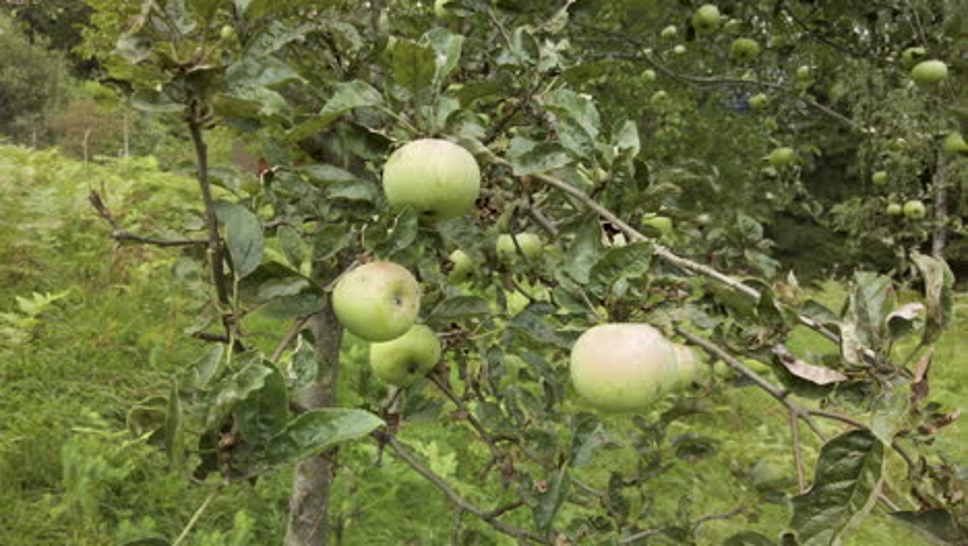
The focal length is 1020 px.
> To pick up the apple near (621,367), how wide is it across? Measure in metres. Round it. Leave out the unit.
0.08
